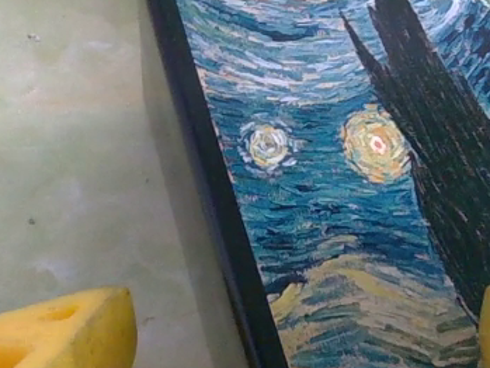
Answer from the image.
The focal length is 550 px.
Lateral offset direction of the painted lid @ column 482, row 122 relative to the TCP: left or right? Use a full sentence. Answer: Relative to the end effector, the painted lid @ column 482, row 122 falls on the right.
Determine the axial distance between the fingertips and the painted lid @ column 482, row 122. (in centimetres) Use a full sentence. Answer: Along where the gripper points, the separation between its tips and the painted lid @ column 482, row 122 is 2.8 centimetres.
